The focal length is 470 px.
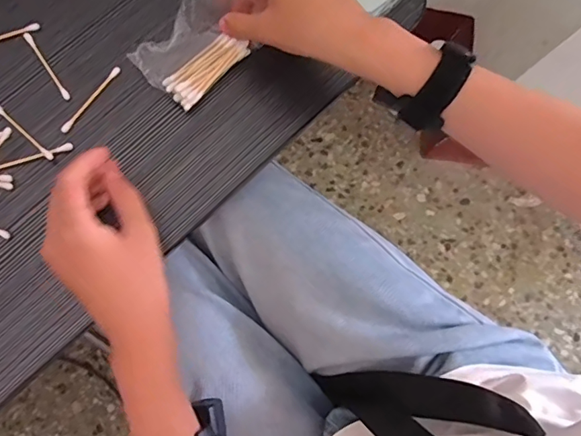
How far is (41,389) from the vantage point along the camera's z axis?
0.754 meters

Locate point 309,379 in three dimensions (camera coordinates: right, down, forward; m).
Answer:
(0.016, 0.153, 0.451)

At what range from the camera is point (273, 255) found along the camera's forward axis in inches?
15.79

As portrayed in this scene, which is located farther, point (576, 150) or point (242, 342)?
point (242, 342)

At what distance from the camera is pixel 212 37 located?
1.299 feet

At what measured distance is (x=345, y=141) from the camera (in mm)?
948

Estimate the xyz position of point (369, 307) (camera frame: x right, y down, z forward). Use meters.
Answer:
(0.063, 0.075, 0.406)

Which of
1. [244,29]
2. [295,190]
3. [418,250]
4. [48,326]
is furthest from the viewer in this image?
[418,250]

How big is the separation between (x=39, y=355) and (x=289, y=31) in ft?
0.963

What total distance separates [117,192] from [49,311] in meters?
0.107

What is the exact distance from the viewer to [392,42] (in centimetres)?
33.2

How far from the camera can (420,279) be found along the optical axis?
44.6 cm

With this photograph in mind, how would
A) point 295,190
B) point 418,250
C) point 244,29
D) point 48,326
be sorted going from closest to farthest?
point 48,326 → point 244,29 → point 295,190 → point 418,250

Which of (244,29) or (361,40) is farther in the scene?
(244,29)

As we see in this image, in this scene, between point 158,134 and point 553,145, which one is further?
point 158,134

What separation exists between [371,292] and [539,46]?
0.444 metres

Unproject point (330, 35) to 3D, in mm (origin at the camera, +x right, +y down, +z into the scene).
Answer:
(25, -125, 334)

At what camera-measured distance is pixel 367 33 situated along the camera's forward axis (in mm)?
334

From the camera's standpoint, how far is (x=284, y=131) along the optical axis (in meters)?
0.400

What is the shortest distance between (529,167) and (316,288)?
0.578ft

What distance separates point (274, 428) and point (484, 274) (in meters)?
0.648

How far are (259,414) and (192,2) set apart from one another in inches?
13.15

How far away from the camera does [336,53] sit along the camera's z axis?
1.103ft
